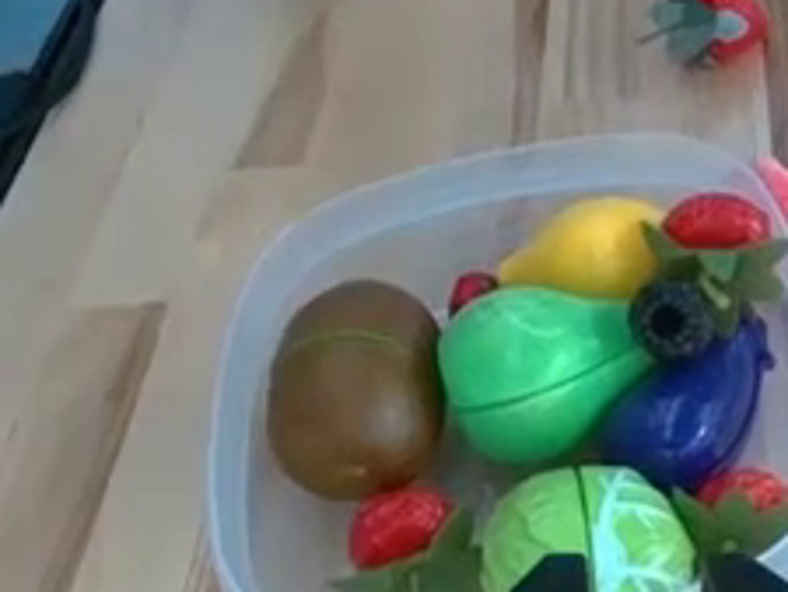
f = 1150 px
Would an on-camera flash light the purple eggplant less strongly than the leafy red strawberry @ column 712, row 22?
no
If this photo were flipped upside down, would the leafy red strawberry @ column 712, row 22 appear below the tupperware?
yes
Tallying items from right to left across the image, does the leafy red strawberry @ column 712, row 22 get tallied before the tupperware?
yes
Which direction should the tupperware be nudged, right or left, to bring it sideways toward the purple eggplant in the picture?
right
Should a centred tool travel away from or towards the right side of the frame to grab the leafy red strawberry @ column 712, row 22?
towards
